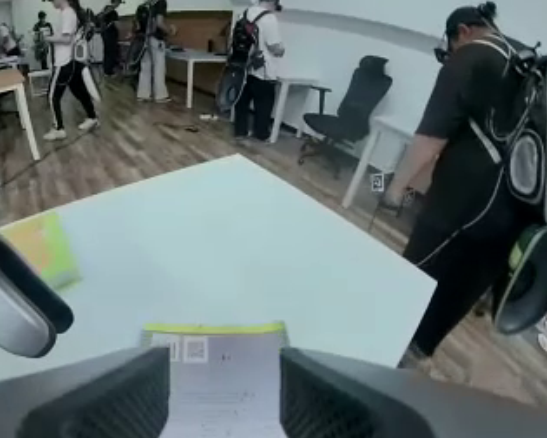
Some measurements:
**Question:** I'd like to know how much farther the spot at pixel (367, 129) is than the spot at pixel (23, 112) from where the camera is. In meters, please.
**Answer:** 1.0 metres.

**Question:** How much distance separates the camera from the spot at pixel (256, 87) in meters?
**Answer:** 2.6 metres.

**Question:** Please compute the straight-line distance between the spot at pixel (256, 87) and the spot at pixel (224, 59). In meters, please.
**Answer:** 1.2 metres.

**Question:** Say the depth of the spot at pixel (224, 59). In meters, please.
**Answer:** 3.3 metres.

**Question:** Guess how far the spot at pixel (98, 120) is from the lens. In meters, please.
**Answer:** 2.6 metres.

